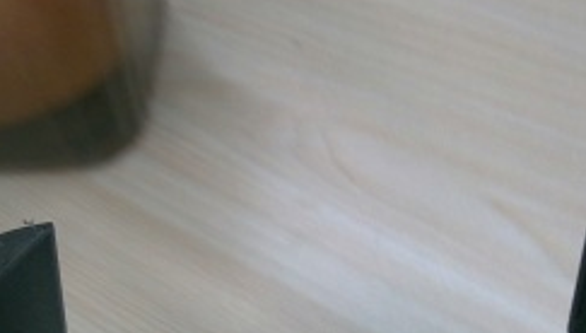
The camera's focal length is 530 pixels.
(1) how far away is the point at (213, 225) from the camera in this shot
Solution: The camera is 19.9 cm from the point at (213, 225).
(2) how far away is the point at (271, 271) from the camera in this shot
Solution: The camera is 18.9 cm from the point at (271, 271).
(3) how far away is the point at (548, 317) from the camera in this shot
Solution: The camera is 18.2 cm from the point at (548, 317).
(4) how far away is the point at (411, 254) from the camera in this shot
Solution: The camera is 19.4 cm from the point at (411, 254).
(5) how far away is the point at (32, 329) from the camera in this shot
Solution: The camera is 7.3 cm from the point at (32, 329).
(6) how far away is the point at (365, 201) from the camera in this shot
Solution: The camera is 20.8 cm from the point at (365, 201).
